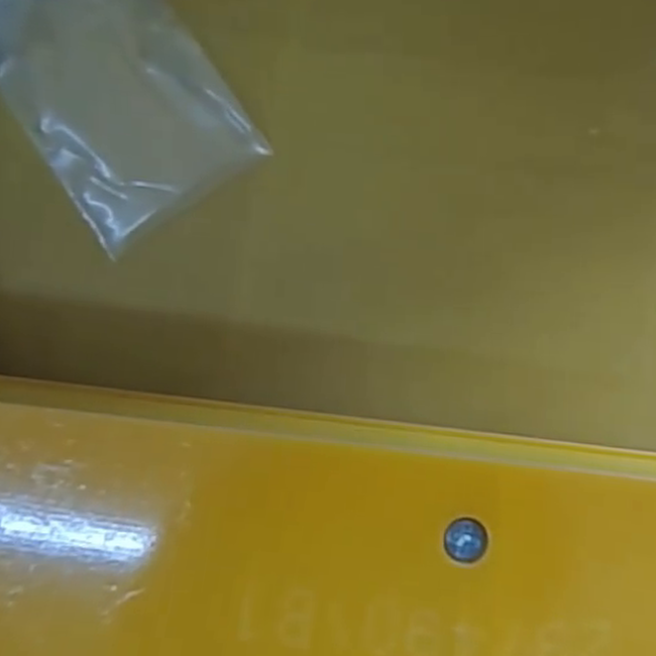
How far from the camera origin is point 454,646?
0.301 ft

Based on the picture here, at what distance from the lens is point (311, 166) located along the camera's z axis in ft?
0.47

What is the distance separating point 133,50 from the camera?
0.14 meters

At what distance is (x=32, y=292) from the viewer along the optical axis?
14.5cm

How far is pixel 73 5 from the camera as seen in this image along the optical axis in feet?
0.46

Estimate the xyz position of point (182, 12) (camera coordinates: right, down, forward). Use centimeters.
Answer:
(-2.9, -6.3, 14.0)

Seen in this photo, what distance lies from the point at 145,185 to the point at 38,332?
0.118ft

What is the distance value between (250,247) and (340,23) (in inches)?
1.95

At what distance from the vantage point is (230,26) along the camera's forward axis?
0.14 metres

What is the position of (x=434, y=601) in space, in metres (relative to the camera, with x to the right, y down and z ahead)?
(0.014, 0.034, 0.093)

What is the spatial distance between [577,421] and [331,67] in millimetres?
85

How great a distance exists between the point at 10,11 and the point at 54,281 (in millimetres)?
55

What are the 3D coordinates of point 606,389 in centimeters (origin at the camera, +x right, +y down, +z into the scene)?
(5.4, 1.2, 13.7)

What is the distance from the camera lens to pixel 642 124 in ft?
0.45

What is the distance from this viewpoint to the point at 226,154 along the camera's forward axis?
0.470ft

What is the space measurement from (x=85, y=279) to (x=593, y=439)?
0.10m

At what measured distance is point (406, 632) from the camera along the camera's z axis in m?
0.09
